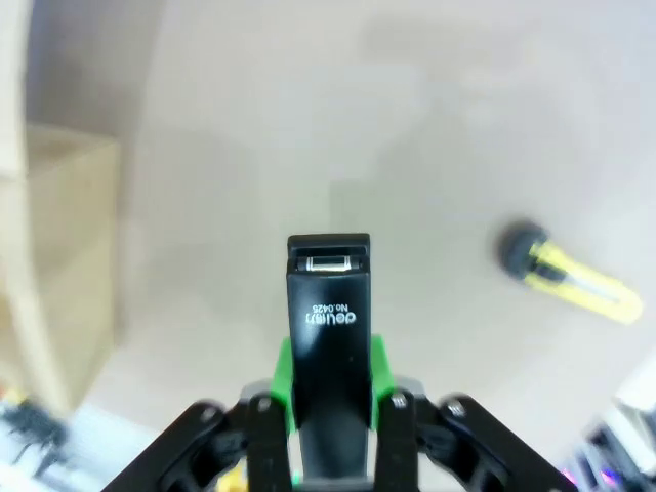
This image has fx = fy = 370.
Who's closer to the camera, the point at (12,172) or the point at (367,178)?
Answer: the point at (12,172)
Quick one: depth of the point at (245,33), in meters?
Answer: about 0.161 m
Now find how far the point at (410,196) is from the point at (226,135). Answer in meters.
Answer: about 0.106 m
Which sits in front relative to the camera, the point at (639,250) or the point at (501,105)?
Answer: the point at (501,105)
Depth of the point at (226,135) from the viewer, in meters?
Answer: about 0.189 m
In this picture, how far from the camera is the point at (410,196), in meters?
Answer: about 0.201 m
